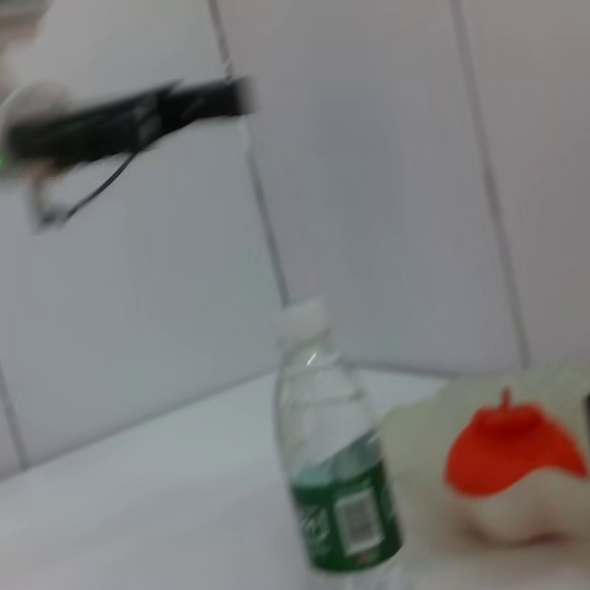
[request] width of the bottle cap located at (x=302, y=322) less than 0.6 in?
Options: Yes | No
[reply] No
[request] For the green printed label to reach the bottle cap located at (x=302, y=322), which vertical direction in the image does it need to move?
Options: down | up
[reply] up
